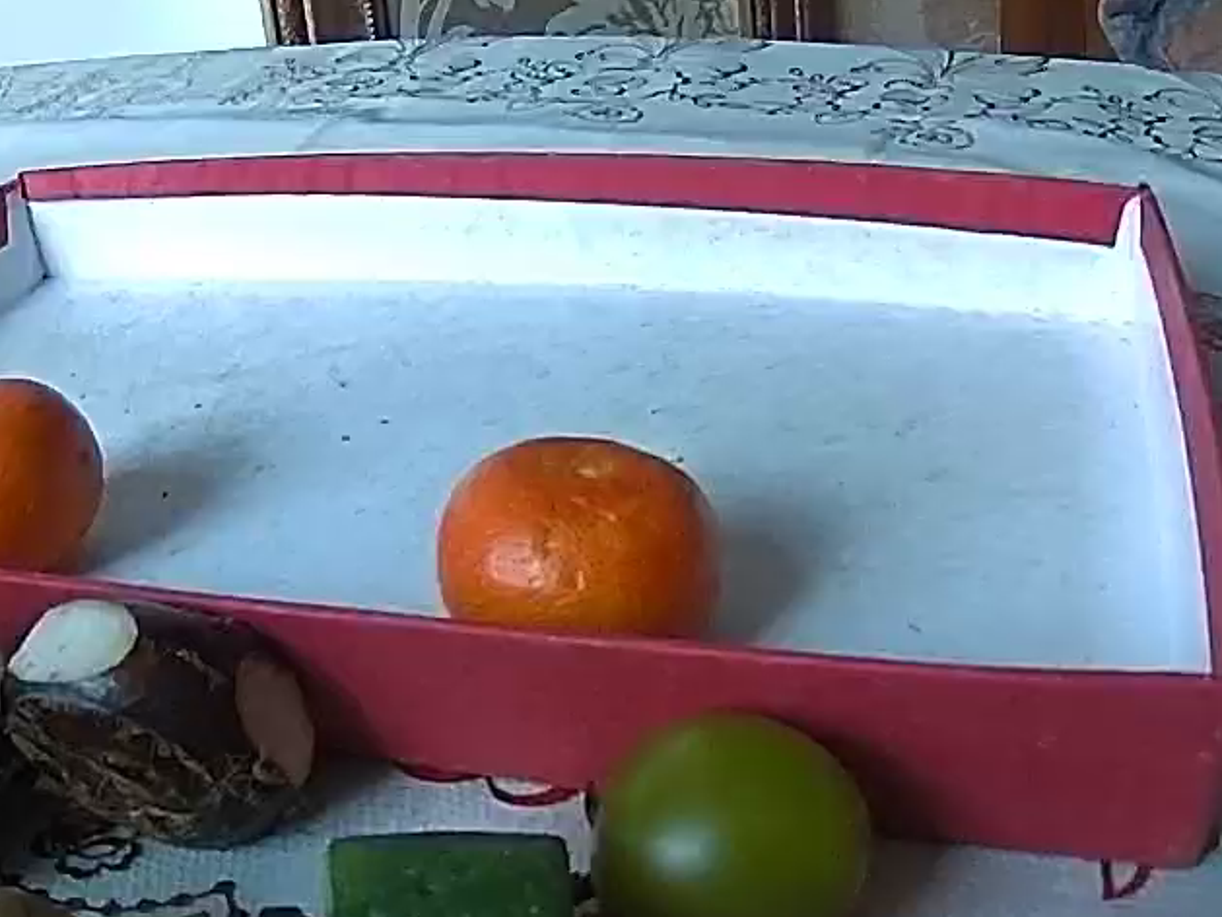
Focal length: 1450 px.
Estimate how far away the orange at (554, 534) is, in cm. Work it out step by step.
Real size ≈ 4.3 cm
Endpoints: (440, 531), (714, 539)
Size in the image = √((714 − 440)² + (539 − 531)²) = 274 px
Depth = focal length × real size ÷ size in the image = 1450 × 4.3 ÷ 274 = 22.8 cm
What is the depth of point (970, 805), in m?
0.186
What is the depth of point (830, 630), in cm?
23.7
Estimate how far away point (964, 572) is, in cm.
24.5
